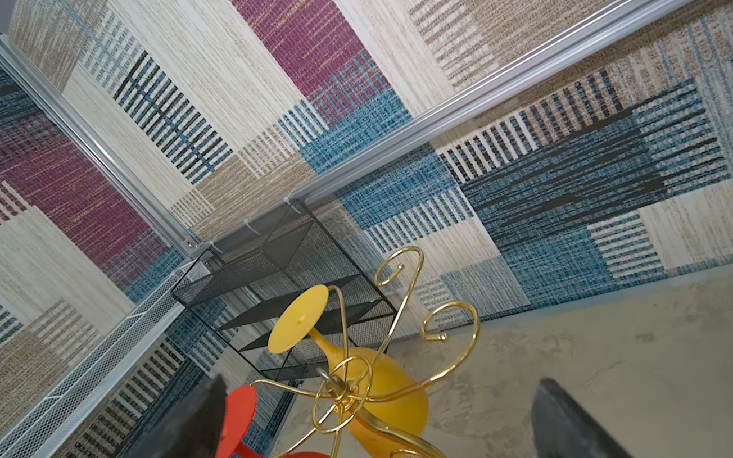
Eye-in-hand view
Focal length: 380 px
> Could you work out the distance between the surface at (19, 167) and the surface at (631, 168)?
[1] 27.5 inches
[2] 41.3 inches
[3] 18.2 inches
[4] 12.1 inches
[2]
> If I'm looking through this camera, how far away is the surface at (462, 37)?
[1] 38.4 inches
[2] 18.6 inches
[2]
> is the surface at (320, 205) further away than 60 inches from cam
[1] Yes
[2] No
[2]
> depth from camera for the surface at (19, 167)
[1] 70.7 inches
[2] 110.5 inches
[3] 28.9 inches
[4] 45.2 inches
[3]
